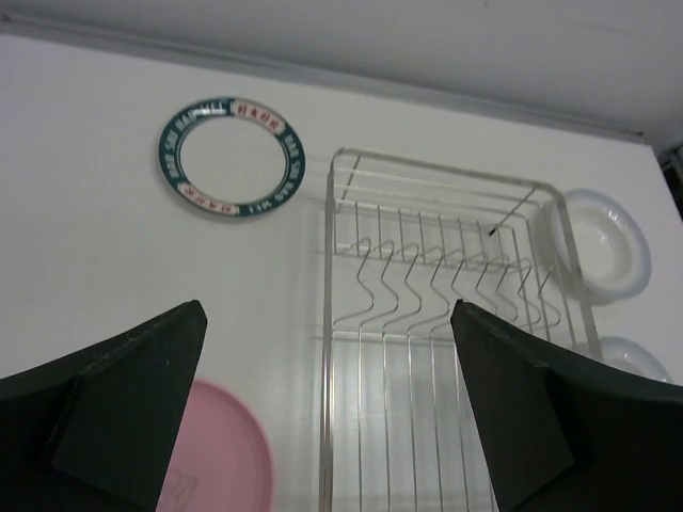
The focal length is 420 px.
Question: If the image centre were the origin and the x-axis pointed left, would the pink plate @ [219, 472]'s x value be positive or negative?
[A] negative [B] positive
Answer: B

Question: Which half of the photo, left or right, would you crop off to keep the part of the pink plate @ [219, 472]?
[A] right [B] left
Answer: A

